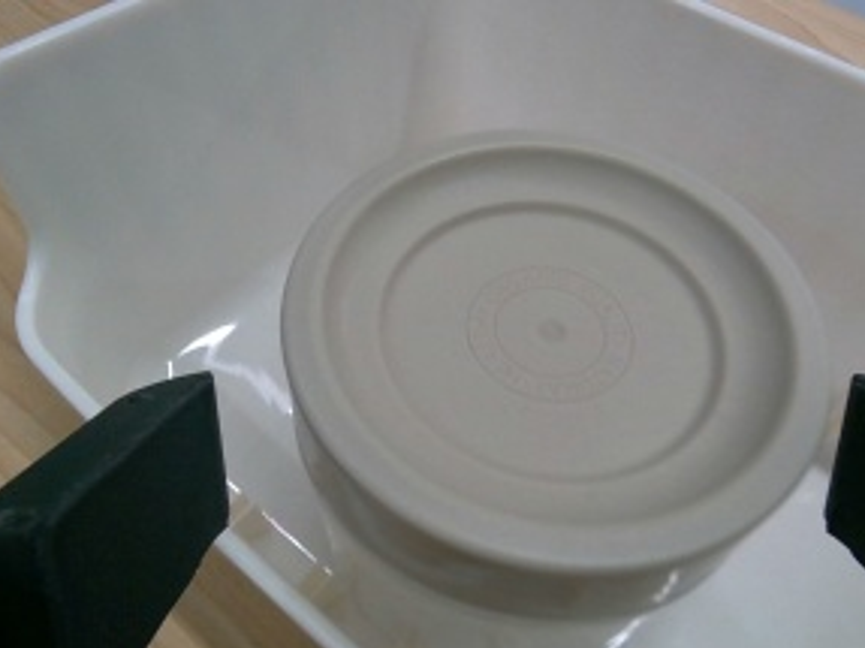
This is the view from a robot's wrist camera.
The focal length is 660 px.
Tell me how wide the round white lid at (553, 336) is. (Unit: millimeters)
76
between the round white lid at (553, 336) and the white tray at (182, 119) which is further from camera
white tray
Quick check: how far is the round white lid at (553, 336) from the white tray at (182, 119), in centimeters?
11.0
